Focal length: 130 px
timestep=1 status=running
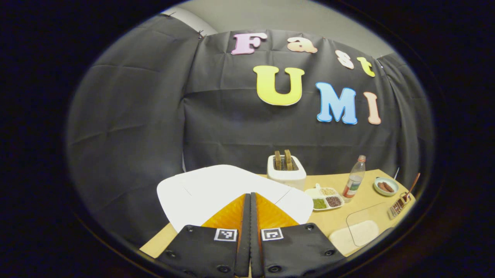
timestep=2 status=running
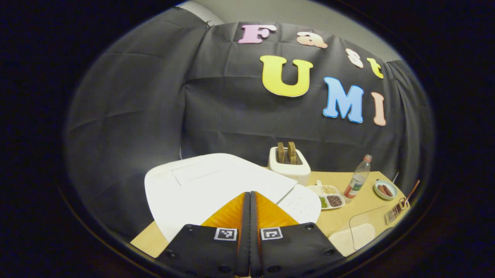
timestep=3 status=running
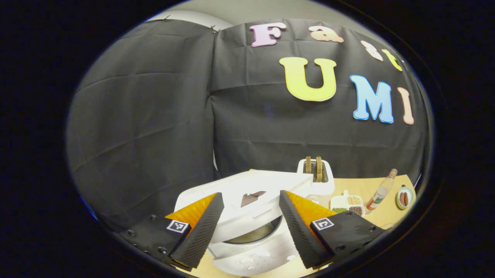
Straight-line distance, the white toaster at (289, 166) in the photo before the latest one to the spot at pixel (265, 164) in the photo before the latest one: 44.2 cm.
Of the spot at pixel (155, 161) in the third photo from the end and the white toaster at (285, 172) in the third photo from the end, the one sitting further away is the spot at pixel (155, 161) in the third photo from the end.
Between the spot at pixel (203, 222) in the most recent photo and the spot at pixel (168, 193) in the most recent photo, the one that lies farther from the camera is the spot at pixel (168, 193) in the most recent photo.
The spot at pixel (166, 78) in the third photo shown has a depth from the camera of 54.7 cm.
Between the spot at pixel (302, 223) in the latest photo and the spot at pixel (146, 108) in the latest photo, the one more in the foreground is the spot at pixel (302, 223) in the latest photo.
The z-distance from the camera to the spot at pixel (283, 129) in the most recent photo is 72.1 cm.
